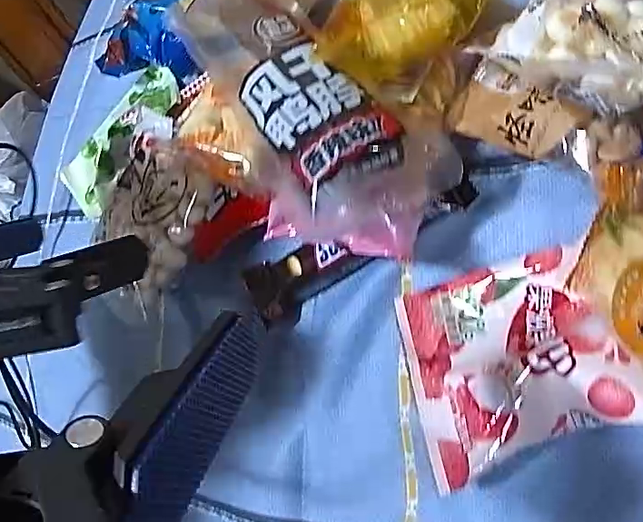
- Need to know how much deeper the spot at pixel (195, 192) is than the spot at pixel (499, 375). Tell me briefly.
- It's 3.4 in deeper.
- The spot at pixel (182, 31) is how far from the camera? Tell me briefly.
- It's roughly 9.4 in from the lens.
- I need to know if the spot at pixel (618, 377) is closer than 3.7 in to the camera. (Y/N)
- N
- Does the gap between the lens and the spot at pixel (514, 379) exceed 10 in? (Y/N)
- N
